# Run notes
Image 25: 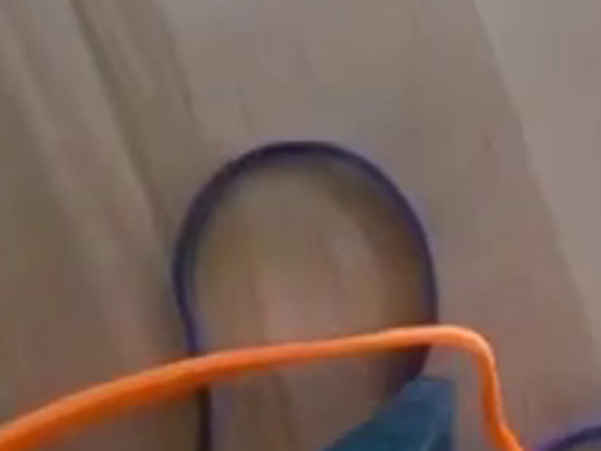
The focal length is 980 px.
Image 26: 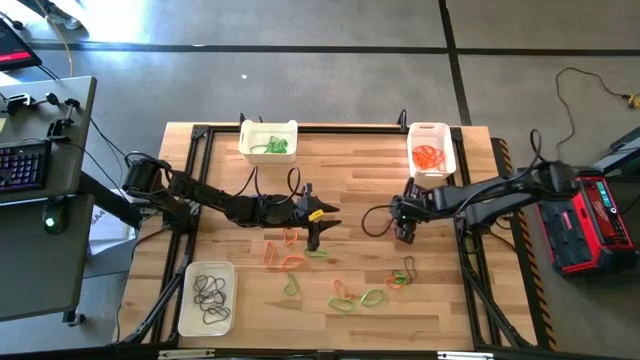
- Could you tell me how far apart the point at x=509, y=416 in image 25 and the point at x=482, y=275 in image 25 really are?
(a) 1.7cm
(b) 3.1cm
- a
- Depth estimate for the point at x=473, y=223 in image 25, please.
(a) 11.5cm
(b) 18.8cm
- a
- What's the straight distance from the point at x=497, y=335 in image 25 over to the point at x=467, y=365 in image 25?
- 0.5cm
